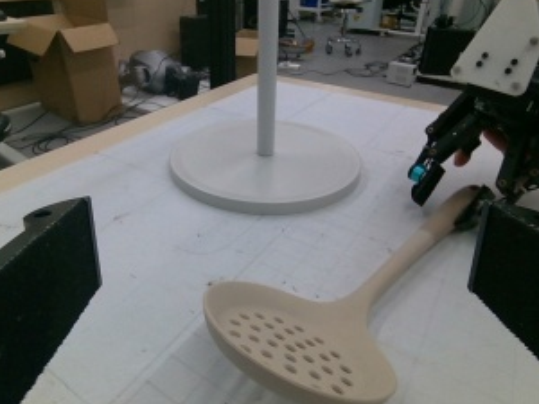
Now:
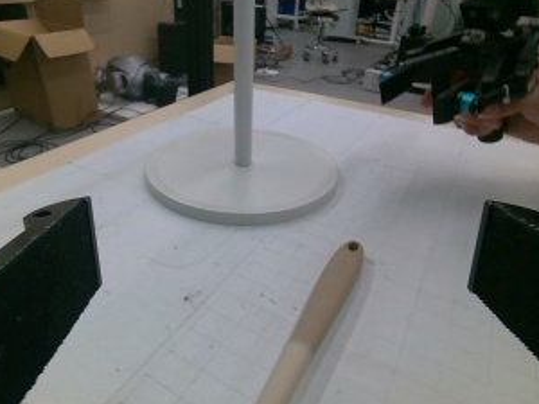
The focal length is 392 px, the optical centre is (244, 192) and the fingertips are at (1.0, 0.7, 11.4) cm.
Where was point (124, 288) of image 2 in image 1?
[150, 272]
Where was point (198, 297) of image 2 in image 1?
[221, 283]
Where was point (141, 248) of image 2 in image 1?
[165, 235]
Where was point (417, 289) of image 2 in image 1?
[441, 280]
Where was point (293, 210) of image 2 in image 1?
[316, 201]
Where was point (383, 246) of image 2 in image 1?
[406, 237]
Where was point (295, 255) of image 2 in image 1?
[317, 245]
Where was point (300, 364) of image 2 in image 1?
[320, 350]
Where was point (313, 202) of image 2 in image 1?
[336, 192]
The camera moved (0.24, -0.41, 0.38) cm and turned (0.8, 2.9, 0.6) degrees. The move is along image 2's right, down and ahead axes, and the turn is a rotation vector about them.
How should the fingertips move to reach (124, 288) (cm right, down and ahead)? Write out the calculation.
Match in image 1: (150, 272)
Lens distortion: small
Corrected for the turn = (150, 272) rotated by (-0.8, -2.9, -0.6) degrees = (129, 280)
Shift in y = 280 − 288 = -8 px, too small to triangulate
Estimated depth ≈ 27.7 cm
Right of the camera = (x − centre x) × depth ÷ focal length = (124 − 244) × 27.7 ÷ 392 = -8.5 cm
Down from the camera = (y − centre y) × depth ÷ focal length = (288 − 192) × 27.7 ÷ 392 = 6.8 cm
Offset = (right, down, depth) − fingertips = (-8.5, 6.8, 27.7) − (1.0, 0.7, 11.4) = (-9.5, 6.1, 16.3) cm
Between the fingers? no
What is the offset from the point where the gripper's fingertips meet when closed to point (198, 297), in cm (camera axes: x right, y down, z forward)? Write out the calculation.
Match in image 1: (221, 283)
Lens distortion: small
Corrected for the turn = (221, 283) rotated by (-0.8, -2.9, -0.6) degrees = (202, 290)
Shift in y = 290 − 297 = -7 px, too small to triangulate
Estimated depth ≈ 27.3 cm
Right of the camera = (x − centre x) × depth ÷ focal length = (198 − 244) × 27.3 ÷ 392 = -3.2 cm
Down from the camera = (y − centre y) × depth ÷ focal length = (297 − 192) × 27.3 ÷ 392 = 7.3 cm
Offset = (right, down, depth) − fingertips = (-3.2, 7.3, 27.3) − (1.0, 0.7, 11.4) = (-4.2, 6.6, 15.9) cm
Between the fingers? no
